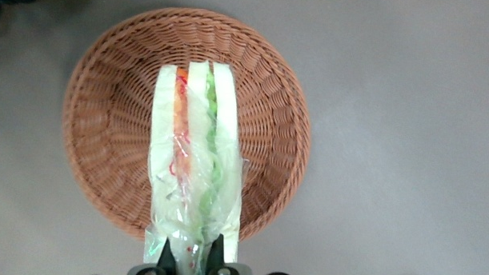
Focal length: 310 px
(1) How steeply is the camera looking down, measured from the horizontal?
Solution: 77°.
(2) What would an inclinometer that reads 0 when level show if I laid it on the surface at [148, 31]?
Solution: 62°.
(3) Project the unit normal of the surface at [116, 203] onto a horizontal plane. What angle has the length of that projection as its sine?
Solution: 54°.
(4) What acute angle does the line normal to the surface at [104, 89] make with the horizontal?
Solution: 32°.
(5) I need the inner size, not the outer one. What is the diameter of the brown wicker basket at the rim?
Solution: 26.9 cm.
